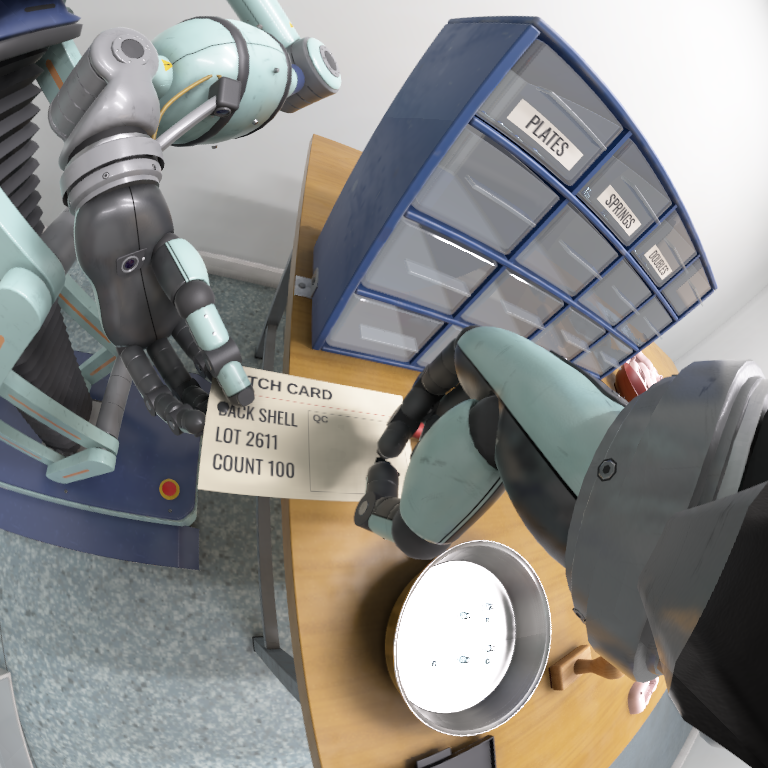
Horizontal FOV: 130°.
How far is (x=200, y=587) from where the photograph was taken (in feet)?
2.21

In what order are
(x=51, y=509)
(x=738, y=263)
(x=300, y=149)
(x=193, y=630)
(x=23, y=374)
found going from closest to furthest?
(x=23, y=374) → (x=51, y=509) → (x=193, y=630) → (x=300, y=149) → (x=738, y=263)

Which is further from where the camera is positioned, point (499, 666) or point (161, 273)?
point (499, 666)

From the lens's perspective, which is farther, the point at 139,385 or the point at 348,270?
the point at 348,270

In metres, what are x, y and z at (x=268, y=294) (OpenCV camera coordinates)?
(-0.479, -0.371, 1.320)

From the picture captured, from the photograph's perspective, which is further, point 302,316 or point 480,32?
point 302,316

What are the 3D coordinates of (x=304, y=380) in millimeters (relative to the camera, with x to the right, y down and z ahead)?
(-49, -2, 206)

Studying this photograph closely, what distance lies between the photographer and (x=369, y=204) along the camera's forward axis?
23.2 centimetres

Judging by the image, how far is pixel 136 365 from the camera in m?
0.17

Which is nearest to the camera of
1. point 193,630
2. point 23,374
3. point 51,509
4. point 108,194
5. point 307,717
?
point 108,194

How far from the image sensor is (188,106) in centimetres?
15.1

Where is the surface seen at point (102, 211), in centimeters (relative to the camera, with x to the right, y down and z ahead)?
(-14.2, -8.7, 11.3)

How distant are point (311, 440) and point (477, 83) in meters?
0.22

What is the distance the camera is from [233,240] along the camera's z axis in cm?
113.1

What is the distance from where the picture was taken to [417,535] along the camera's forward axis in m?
0.10

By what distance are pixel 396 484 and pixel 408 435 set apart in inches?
1.23

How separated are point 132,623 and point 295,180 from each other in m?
1.40

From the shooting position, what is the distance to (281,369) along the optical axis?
1165 millimetres

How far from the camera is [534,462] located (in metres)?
0.07

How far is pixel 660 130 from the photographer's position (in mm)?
768

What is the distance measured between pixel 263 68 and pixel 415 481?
293 millimetres

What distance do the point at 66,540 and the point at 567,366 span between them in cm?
91.3

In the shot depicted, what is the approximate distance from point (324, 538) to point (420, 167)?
0.24 metres
